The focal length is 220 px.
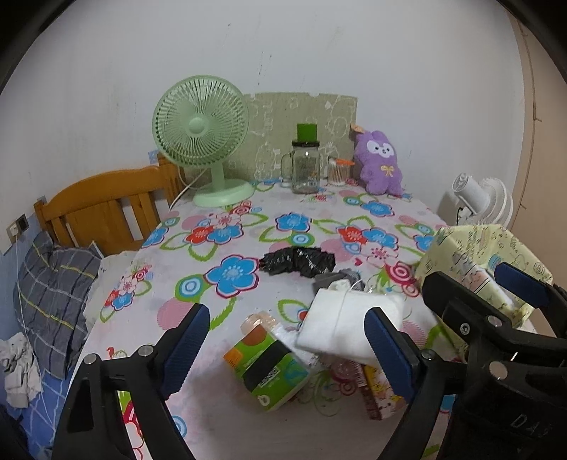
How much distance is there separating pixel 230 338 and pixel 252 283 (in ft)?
0.30

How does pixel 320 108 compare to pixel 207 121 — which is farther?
pixel 320 108

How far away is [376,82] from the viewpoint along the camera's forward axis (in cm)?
50.2

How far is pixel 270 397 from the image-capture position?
5.96 inches

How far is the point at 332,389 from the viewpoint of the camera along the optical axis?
0.575 ft

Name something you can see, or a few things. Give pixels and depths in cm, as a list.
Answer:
- black plastic bag (298, 262): 29.9 cm
- small cotton swab jar (338, 172): 59.7 cm
- purple plush (381, 163): 54.2 cm
- green desk fan (202, 138): 38.5 cm
- flowered tablecloth (227, 276): 31.4 cm
- green tissue pack (271, 368): 16.8 cm

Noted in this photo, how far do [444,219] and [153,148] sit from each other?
47.52 inches

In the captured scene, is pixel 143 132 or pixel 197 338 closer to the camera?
pixel 197 338

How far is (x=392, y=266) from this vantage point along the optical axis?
12.60 inches

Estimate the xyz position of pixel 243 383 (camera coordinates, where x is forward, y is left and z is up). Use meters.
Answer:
(0.168, 0.038, -0.124)

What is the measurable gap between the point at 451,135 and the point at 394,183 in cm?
43.7

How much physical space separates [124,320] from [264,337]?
213mm

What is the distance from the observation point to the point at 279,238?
39.4 cm

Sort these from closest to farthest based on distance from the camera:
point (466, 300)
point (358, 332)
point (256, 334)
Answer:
point (466, 300) < point (358, 332) < point (256, 334)

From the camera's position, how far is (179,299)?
0.898 ft

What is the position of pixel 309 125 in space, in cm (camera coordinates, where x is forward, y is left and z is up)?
(47.8, -6.0, 30.1)

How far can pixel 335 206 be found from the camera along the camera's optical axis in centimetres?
50.3

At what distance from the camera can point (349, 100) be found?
543mm
